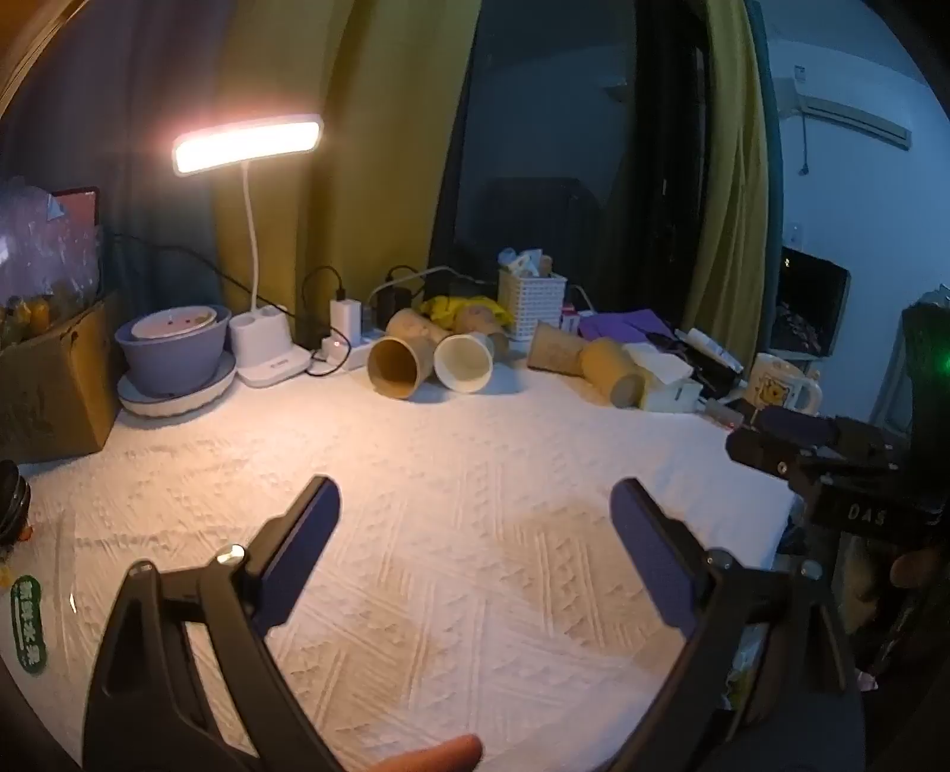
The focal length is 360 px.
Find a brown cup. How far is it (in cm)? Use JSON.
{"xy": [398, 363], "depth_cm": 44.5}
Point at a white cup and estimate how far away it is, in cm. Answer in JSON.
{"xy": [465, 361], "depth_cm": 43.7}
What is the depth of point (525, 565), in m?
0.224
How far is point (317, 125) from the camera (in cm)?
26.8
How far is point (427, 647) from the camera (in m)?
0.162
